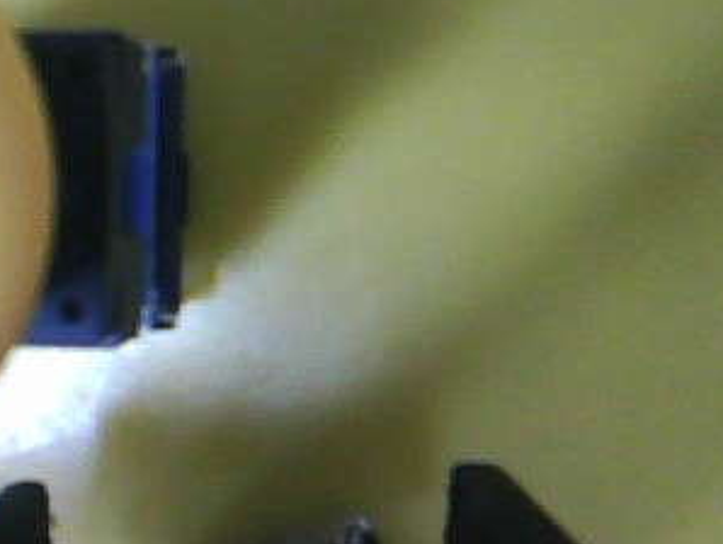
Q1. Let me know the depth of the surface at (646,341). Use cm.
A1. Around 12.9 centimetres

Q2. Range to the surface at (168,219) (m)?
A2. Around 0.118 metres

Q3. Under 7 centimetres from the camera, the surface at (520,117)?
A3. Nope

